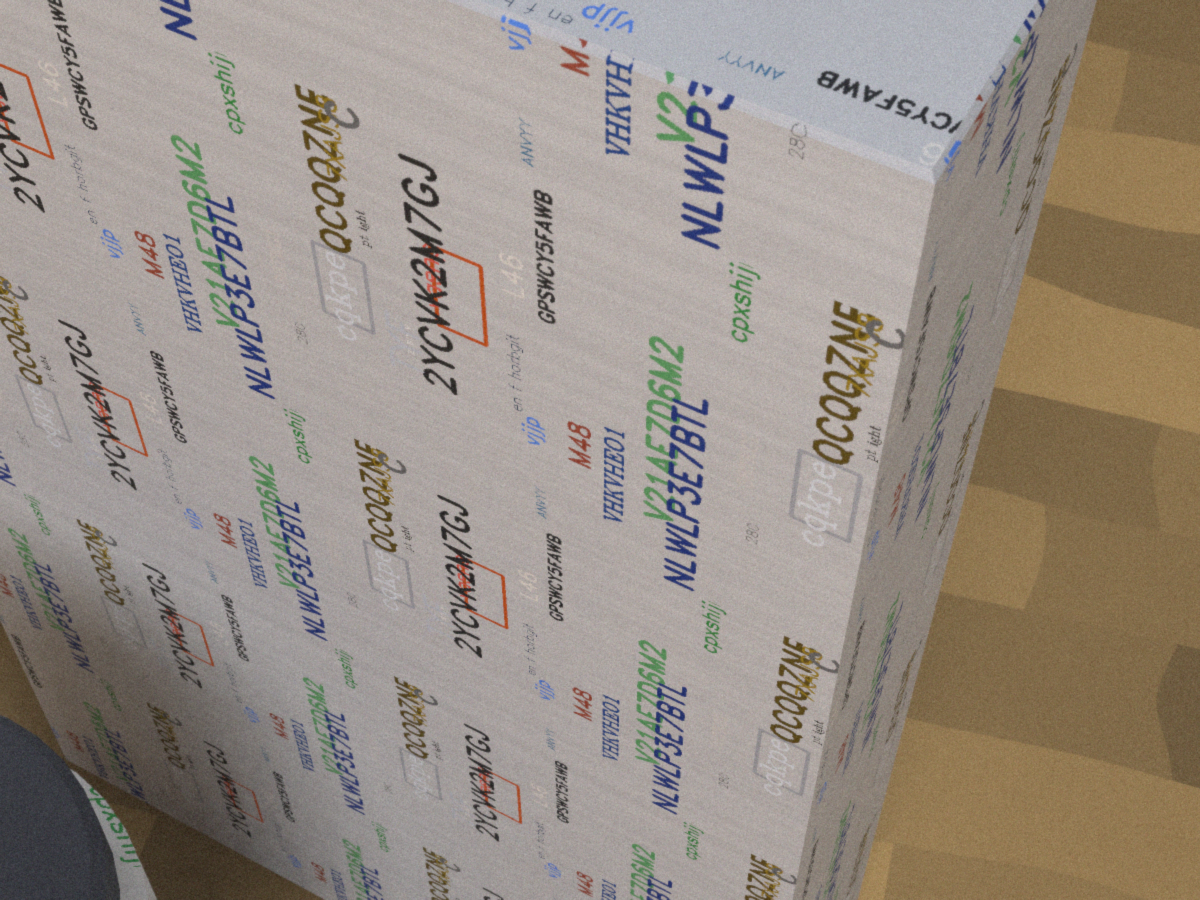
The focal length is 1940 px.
Question: the depth at the point at (x=874, y=711)? (Unit: metres)
Answer: It's about 0.311 m away.

Question: distance camera the point at (x=256, y=815)
(Unit: metres)
Answer: Roughly 0.419 m from the viewpoint.

Question: What's the camera depth reading for the point at (x=431, y=598)? (Unit: metres)
Answer: Close to 0.298 m.

Question: Measure the point at (x=256, y=815) to the point at (x=559, y=555), straight line. (Unit: metres)
Answer: ~0.177 m

Question: Find the depth of the point at (x=297, y=869). (Unit: metres)
Answer: 0.432 m, roughly.

Question: What is the depth value of the point at (x=1107, y=83)? (Unit: metres)
Answer: Estimated at 0.598 m.

